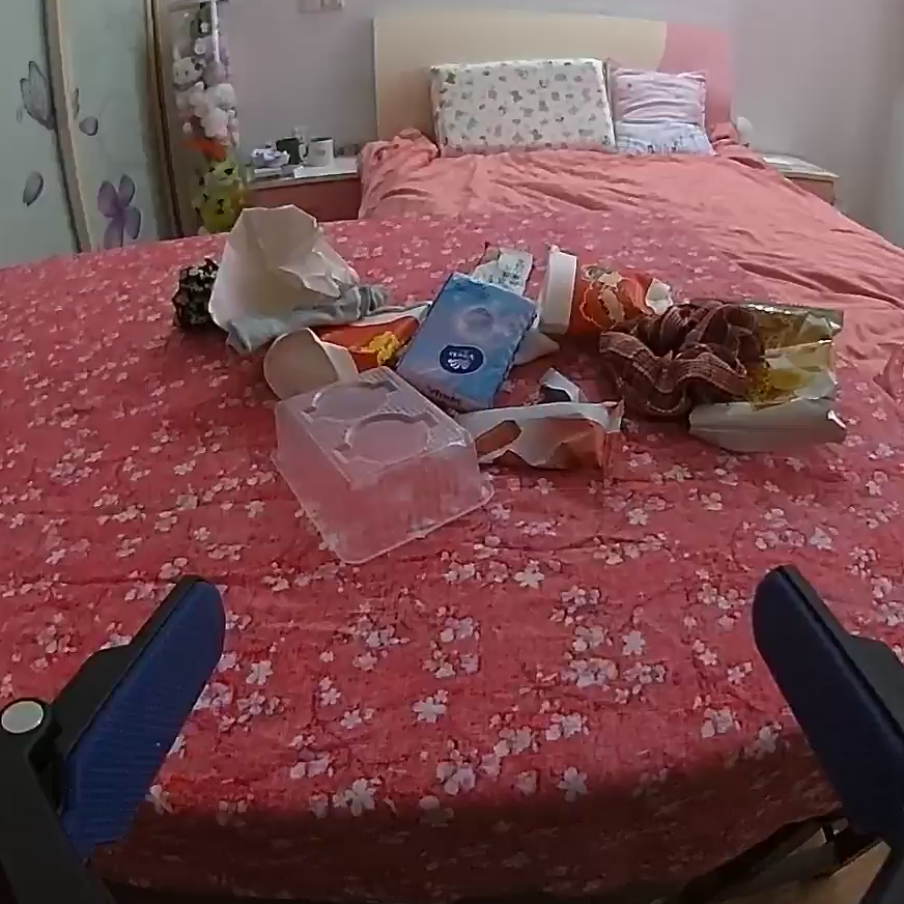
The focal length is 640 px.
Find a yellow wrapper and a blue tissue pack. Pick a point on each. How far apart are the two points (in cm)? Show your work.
Yellow wrapper: pixel (780, 385), depth ≈ 30.8 cm
Blue tissue pack: pixel (468, 340), depth ≈ 33.3 cm
Offset in the image plane ≈ 16.3 cm
Depth offset = 33.3 − 30.8 = 2.5 cm
Distance = √(offset in the image plane² + depth offset²) = √(16.3² + 2.5²) = 16.5 cm
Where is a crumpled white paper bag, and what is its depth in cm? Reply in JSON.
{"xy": [277, 266], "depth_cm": 35.3}
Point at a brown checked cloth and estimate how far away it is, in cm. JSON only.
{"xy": [686, 348], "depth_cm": 33.2}
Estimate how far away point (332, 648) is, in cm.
20.6
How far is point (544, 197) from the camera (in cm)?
169.4
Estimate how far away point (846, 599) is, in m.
0.218
